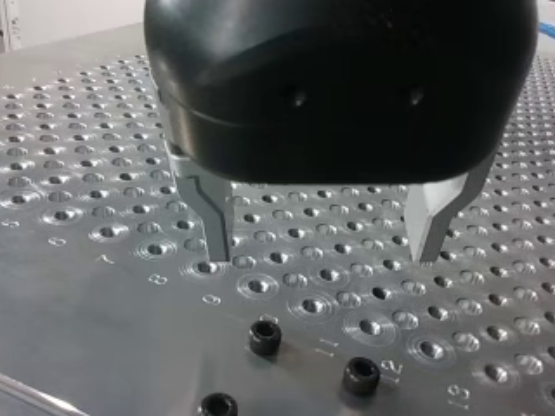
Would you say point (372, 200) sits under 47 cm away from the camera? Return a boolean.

True

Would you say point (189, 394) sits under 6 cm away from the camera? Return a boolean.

False

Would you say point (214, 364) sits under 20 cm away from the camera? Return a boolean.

True

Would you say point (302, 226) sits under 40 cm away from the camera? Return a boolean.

True

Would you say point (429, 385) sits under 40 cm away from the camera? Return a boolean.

True

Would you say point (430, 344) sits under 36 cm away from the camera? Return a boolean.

True

